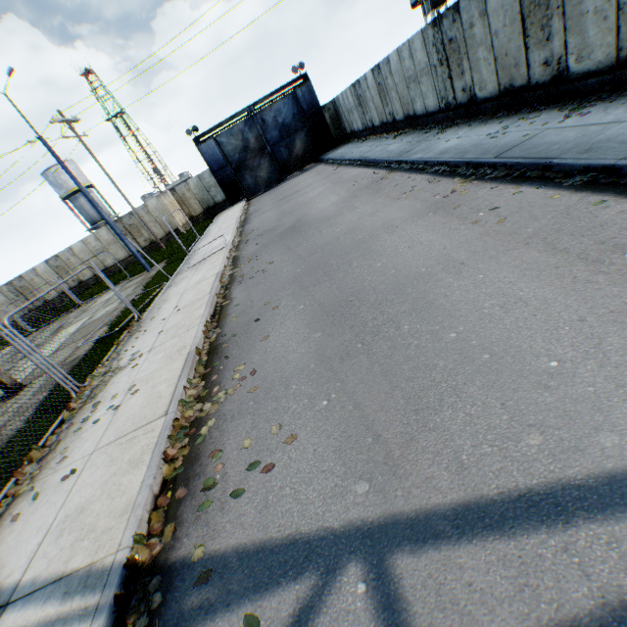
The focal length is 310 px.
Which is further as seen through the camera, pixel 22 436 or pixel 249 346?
pixel 22 436

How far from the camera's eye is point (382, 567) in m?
2.20

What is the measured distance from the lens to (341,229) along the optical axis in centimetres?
887

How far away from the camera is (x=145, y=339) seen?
8.34 meters

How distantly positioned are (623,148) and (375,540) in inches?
262

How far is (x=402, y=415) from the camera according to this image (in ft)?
10.2

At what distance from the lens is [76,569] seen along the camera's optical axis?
3174 mm

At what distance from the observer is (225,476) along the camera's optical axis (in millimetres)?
3529

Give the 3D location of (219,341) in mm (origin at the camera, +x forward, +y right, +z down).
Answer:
(6547, -1954, 583)

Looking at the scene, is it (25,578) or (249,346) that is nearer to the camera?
(25,578)

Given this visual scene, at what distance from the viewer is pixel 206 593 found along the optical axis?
2613 millimetres

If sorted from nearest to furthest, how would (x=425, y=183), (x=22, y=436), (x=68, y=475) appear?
(x=68, y=475), (x=22, y=436), (x=425, y=183)

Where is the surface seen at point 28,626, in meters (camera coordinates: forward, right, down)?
(2.90, -2.63, 2.89)

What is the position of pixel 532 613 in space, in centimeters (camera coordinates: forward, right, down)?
(173, 121, 166)

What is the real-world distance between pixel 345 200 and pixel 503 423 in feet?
33.5

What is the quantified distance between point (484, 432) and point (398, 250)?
417 centimetres

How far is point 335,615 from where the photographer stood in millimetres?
2111

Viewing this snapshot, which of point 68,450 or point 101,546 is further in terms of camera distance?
point 68,450

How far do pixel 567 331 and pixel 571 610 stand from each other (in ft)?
7.31

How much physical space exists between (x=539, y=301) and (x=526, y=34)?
29.8ft

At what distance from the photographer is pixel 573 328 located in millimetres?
3020

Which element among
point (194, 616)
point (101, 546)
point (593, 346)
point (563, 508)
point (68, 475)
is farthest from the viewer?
point (68, 475)

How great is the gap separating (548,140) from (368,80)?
15337 millimetres
